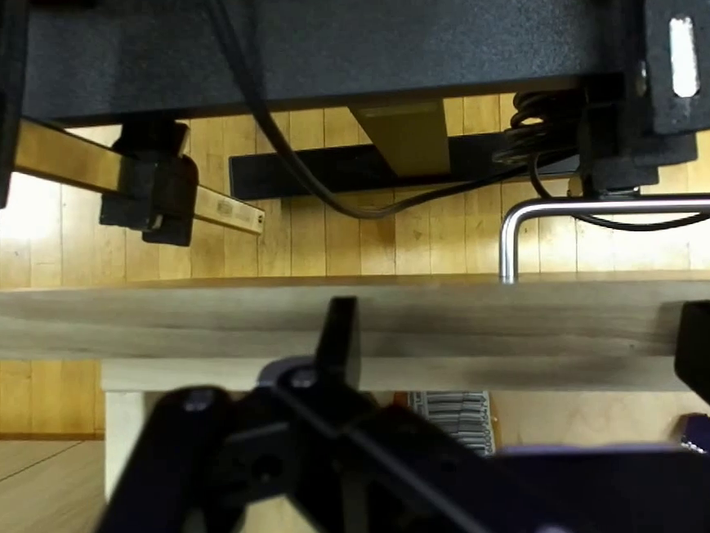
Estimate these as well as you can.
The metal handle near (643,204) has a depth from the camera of 8.5in.
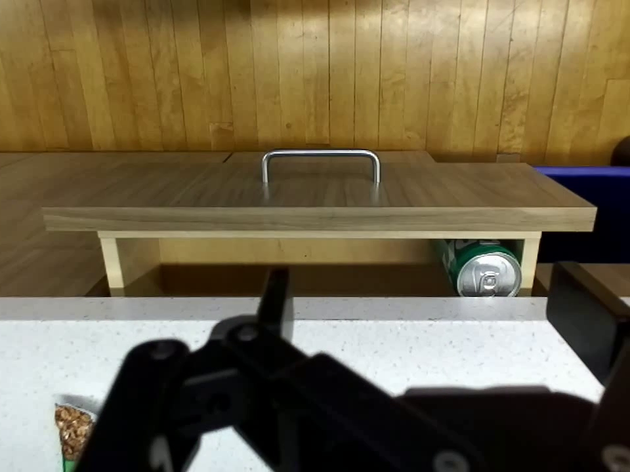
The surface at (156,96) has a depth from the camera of 44.5in.
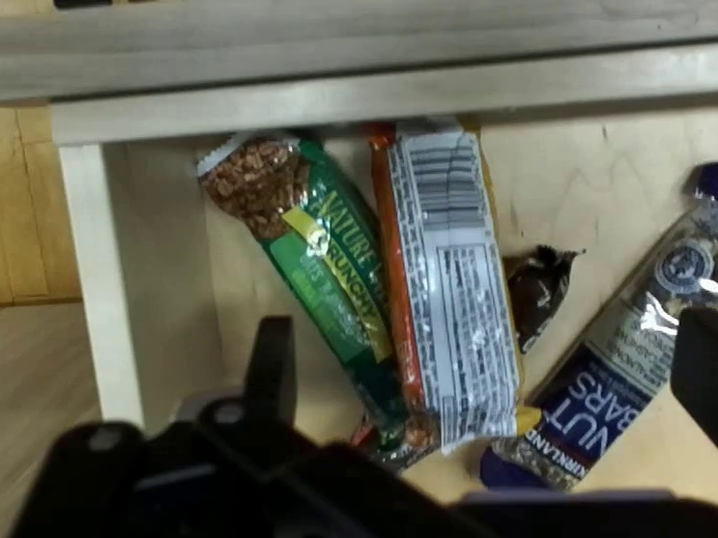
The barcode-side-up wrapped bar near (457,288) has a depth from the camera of 9.4in.
